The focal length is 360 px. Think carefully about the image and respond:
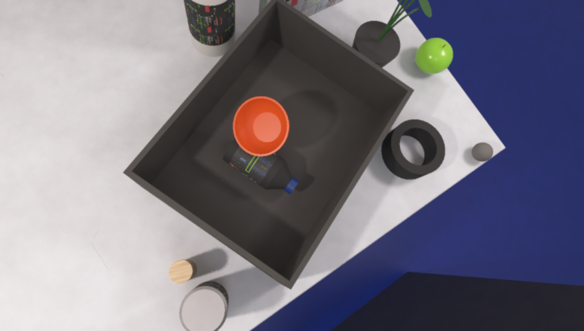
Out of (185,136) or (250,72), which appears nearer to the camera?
(185,136)

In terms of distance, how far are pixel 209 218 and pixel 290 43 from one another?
37.8cm

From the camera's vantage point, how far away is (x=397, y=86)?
0.648 m

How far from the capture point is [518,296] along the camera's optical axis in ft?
3.039

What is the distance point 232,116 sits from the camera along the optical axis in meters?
0.702

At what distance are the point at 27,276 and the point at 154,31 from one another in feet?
1.611

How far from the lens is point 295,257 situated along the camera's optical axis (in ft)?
2.014

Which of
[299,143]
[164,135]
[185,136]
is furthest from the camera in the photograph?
[299,143]

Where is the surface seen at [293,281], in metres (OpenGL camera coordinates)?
(0.002, -0.170, -0.531)

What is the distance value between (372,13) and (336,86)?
0.209 metres

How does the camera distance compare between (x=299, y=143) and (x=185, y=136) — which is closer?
(x=185, y=136)

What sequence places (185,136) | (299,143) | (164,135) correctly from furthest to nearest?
1. (299,143)
2. (185,136)
3. (164,135)

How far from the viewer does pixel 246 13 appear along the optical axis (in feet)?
2.510

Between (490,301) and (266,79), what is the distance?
2.746ft

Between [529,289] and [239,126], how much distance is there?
850 mm

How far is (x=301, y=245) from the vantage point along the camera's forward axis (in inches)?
24.93

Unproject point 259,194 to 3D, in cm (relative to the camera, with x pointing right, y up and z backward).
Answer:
(-6.1, -5.3, -67.3)

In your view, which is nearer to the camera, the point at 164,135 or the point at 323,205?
the point at 164,135

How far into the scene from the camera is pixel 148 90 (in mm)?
691

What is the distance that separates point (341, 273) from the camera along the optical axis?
1.581 m

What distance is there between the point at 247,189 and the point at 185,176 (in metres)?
0.115

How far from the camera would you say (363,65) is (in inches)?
25.74

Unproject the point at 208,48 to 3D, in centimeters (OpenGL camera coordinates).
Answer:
(-16.2, 22.6, -70.1)
